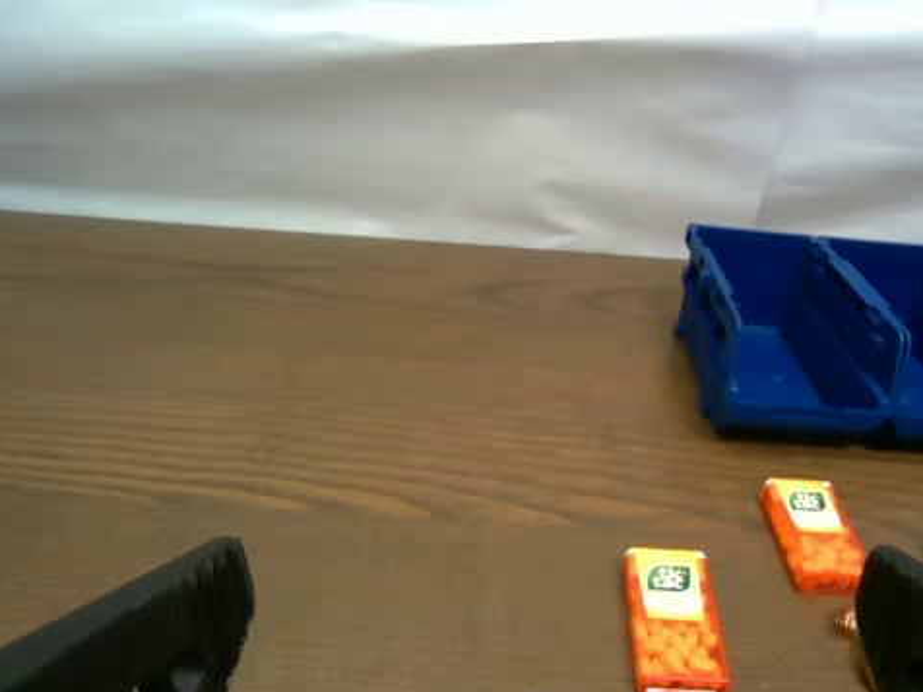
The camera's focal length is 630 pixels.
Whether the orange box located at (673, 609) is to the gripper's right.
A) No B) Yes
B
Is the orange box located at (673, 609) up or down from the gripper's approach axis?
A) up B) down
B
